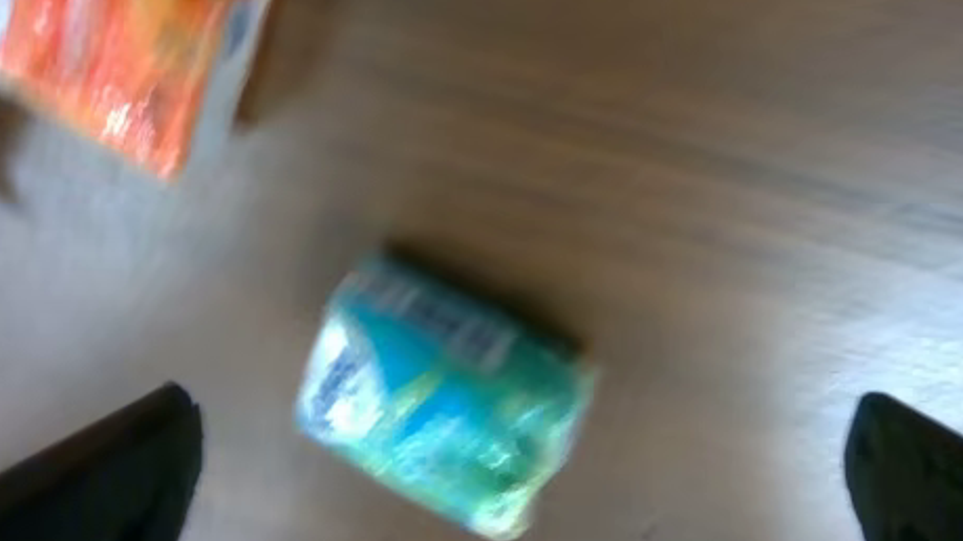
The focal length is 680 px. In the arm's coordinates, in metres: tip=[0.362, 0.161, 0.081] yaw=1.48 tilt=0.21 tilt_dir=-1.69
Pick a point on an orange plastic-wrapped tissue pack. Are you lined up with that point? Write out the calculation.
Orange plastic-wrapped tissue pack: pixel (95, 9)
Spot straight below the gripper: (596, 173)
Error right in the picture ~ -0.114 m
Error up in the picture ~ 0.042 m
Picture right, in the arm's axes = (cos(yaw), sin(yaw)) = (cos(1.48), sin(1.48)) = (0.091, 0.996)
Picture up, in the arm's axes = (-sin(yaw), cos(yaw)) = (-0.996, 0.091)
Move = error right * picture right + error up * picture up = -0.114 * (0.091, 0.996) + 0.042 * (-0.996, 0.091) = (-0.052, -0.110) m
New position = tip + move = (0.362, 0.161) + (-0.052, -0.110) = (0.310, 0.051) m
Length of the move = sqrt((-0.052)**2 + (-0.110)**2) = 0.122 m
Lined up (within 0.02 m)? 0.122 >= 0.02, so no
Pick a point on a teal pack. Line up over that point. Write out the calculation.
Teal pack: pixel (445, 397)
Spot straight below the gripper: (596, 173)
Error right in the picture ~ -0.033 m
Error up in the picture ~ -0.054 m
Picture right, in the arm's axes = (cos(yaw), sin(yaw)) = (cos(1.48), sin(1.48)) = (0.091, 0.996)
Picture up, in the arm's axes = (-sin(yaw), cos(yaw)) = (-0.996, 0.091)
Move = error right * picture right + error up * picture up = -0.033 * (0.091, 0.996) + (-0.054) * (-0.996, 0.091) = (0.051, -0.038) m
New position = tip + move = (0.362, 0.161) + (0.051, -0.038) = (0.413, 0.123) m
Length of the move = sqrt(0.051**2 + (-0.038)**2) = 0.064 m
Lined up before the move (within 0.02 m)? 0.064 >= 0.02, so no
